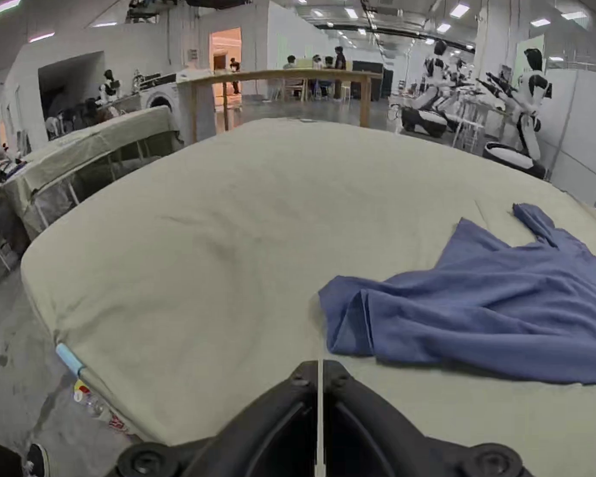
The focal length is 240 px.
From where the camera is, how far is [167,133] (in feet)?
5.115

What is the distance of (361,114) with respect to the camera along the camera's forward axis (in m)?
1.651

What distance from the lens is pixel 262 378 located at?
0.171 metres

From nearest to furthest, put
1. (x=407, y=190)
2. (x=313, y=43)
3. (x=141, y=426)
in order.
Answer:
(x=141, y=426) < (x=407, y=190) < (x=313, y=43)

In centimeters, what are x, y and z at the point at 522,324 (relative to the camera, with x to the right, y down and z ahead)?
(23.1, 8.5, 17.0)

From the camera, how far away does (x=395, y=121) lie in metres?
3.455

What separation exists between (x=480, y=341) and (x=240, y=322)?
220 millimetres

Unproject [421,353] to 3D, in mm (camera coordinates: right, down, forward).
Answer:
(103, 96, 172)

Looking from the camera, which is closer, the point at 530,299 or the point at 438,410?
the point at 438,410

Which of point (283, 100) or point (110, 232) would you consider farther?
point (283, 100)

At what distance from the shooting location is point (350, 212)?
377mm

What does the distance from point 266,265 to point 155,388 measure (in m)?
0.175

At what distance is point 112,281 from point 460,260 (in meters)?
0.455

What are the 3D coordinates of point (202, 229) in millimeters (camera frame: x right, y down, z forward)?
(-142, -15, 347)

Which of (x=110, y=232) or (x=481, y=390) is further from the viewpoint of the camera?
(x=110, y=232)

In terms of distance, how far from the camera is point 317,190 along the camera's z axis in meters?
0.445

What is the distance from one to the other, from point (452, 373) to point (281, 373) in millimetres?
146

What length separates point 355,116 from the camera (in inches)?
176.22

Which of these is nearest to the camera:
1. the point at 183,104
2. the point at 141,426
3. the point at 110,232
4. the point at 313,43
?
the point at 141,426

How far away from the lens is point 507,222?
1.218 feet

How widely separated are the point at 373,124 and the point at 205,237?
421.9cm

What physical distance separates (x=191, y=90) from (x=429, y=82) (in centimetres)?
312.6

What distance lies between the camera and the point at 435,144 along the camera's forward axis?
890 millimetres
